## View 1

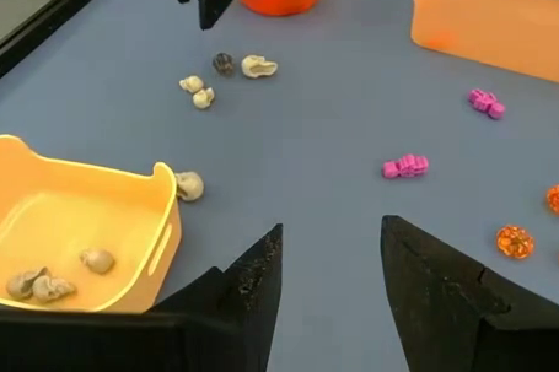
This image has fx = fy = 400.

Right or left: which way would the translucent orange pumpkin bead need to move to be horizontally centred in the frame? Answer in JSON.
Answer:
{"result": "left"}
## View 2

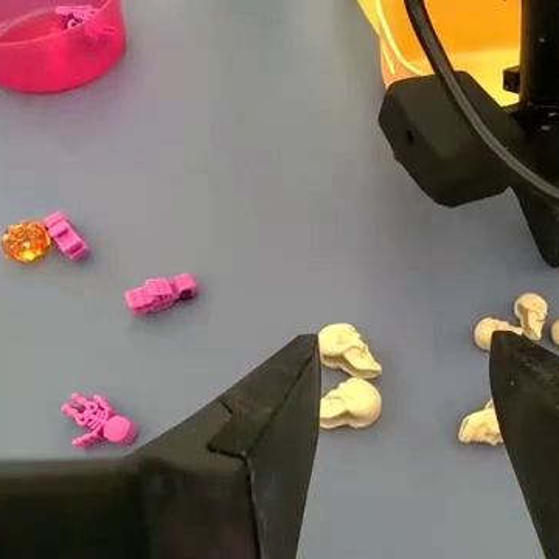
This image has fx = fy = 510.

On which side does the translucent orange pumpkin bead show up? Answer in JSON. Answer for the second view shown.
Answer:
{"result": "left"}
